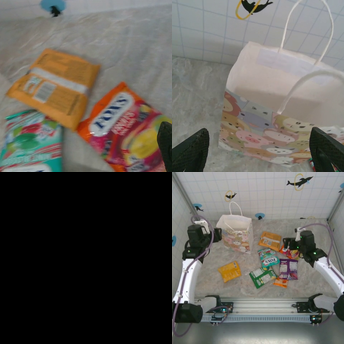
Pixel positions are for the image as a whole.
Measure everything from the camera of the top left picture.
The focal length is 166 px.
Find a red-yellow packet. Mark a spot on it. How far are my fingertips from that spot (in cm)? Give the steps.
Where the fingertips would meet: pixel (77, 131), depth ≈ 9.5 cm
Red-yellow packet: pixel (135, 130), depth ≈ 26.6 cm
Forward = object depth - fingertip depth = 26.6 - 9.5 = 17.1 cm
Right of the fingertips ≈ 9.8 cm
Down from the fingertips ≈ 6.1 cm
Total distance = sqrt(forward^2 + right^2 + down^2) = sqrt(17.1^2 + 9.8^2 + 6.1^2) = 20.6 cm
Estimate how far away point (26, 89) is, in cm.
35.0
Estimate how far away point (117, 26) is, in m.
0.45
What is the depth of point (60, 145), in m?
0.30
